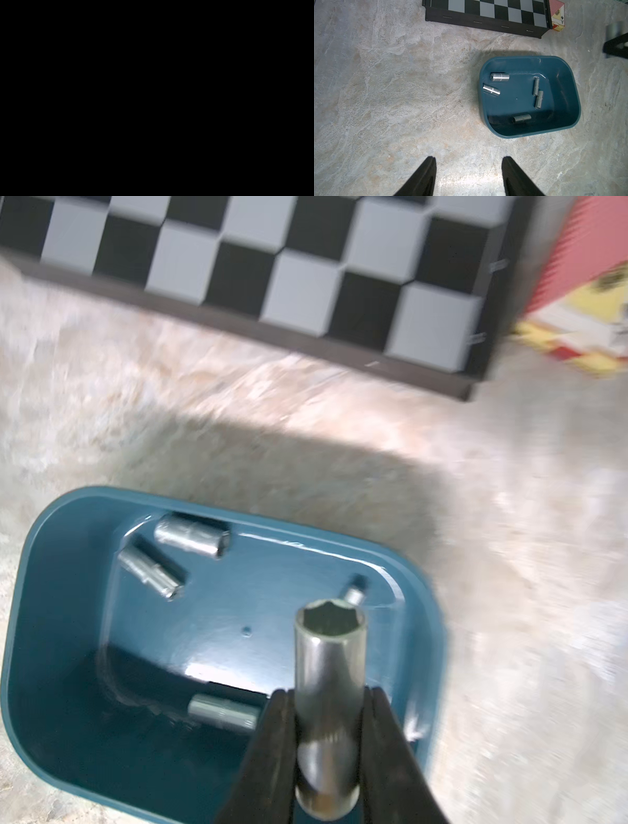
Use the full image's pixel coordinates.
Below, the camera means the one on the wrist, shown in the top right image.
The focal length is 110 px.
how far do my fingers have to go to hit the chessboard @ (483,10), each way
right 3.8 centimeters, up 15.3 centimeters, forward 28.9 centimeters
